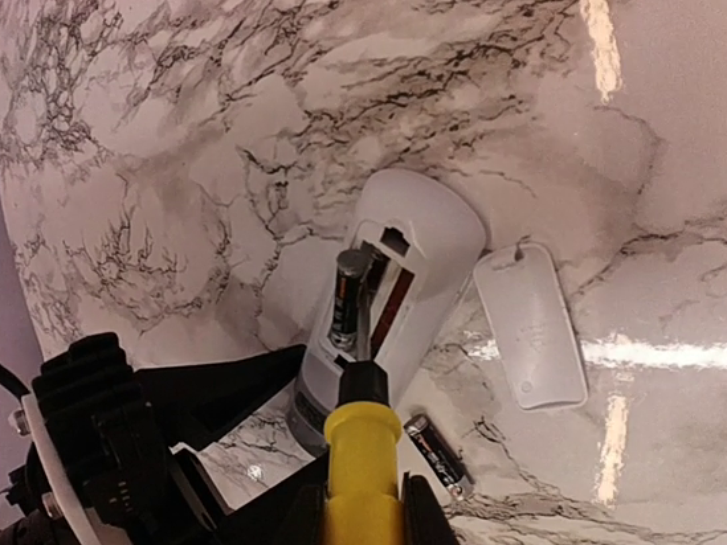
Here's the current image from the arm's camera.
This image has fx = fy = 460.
How much distance separates the camera from the flat white cover located at x=533, y=327?
14.3 cm or so.

For this image, determine the depth of pixel x=133, y=274.
The camera is 28.8 cm from pixel x=133, y=274.

Depth comparison between pixel x=284, y=405 and pixel x=596, y=289: which is farther?
pixel x=284, y=405

